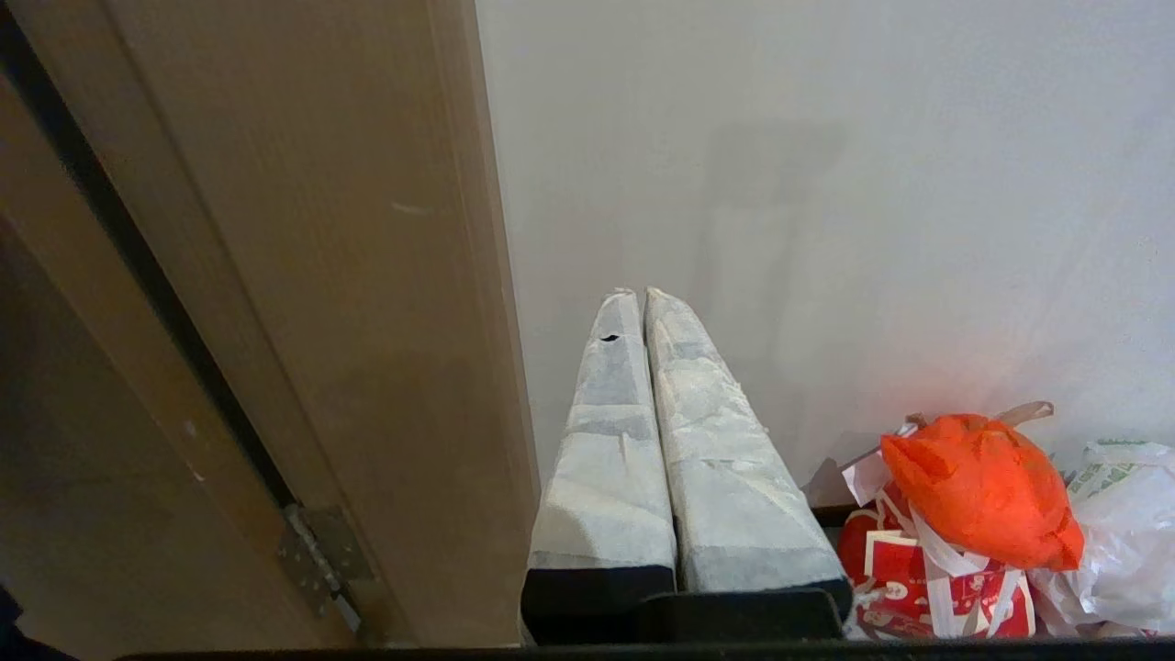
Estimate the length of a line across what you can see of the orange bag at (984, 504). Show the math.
Physical span ≈ 18.9 cm
Endpoints: (963, 414), (998, 560)
Span in pixels = √((998 − 963)² + (560 − 414)²) = 150 px
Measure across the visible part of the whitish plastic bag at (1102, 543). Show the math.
Physical span ≈ 24.2 cm
Endpoints: (1102, 441), (1102, 621)
Span in pixels = 621 − 441 = 180 px
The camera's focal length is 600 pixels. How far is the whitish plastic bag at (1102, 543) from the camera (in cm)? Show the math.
Distance = focal length × physical span ÷ span in pixels = 600 × 24.2 ÷ 180 = 80.7 cm
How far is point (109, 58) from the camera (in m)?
0.36
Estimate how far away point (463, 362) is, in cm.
50.8
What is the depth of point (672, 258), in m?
0.65
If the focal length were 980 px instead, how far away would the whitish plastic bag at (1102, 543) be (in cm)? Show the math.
Distance = focal length × physical span ÷ span in pixels = 980 × 24.2 ÷ 180 = 131.8 cm
